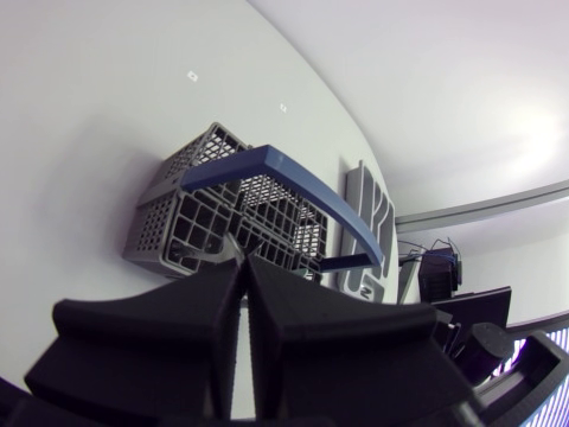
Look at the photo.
What's the camera's distance to the spot at (238, 167)? Answer in m.
=> 0.175
The basket seen at (221, 203) and the spot at (195, 34): which of them is farther from the lens?
=> spot at (195, 34)
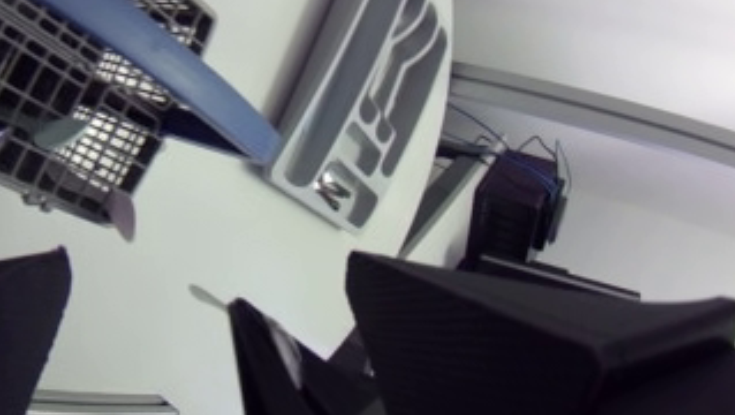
What's the camera's distance to the spot at (542, 409)? Answer in m.
=> 0.062
The spot at (160, 231) and the grey drawer organizer seen at (369, 68): which of them is farther from the lens?
=> grey drawer organizer seen at (369, 68)
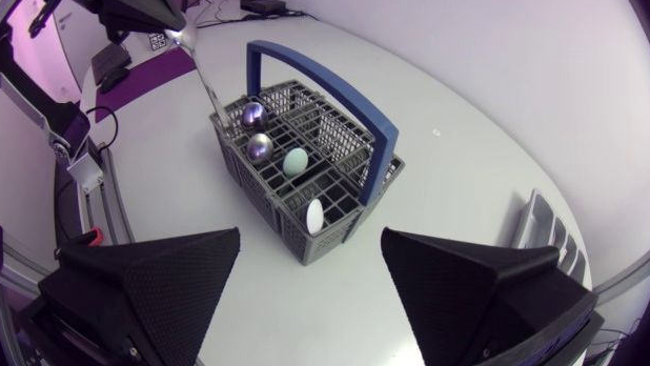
What's the camera's distance to the grey plastic lattice cutlery basket seen at (303, 175)? Answer in m.
=> 0.254
The spot at (286, 352) and the spot at (448, 56): which of them is farther from the lens?
=> spot at (448, 56)
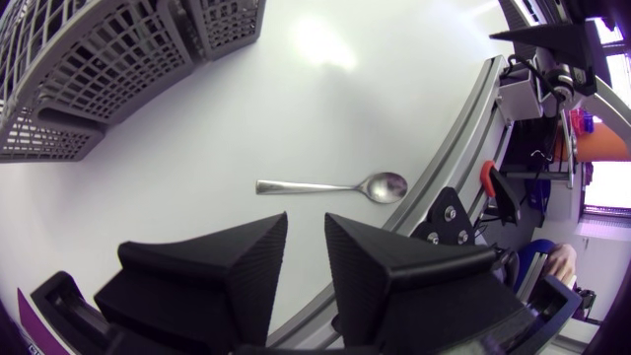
What's the camera's distance to the spot at (412, 197)? Answer in m.
=> 0.199
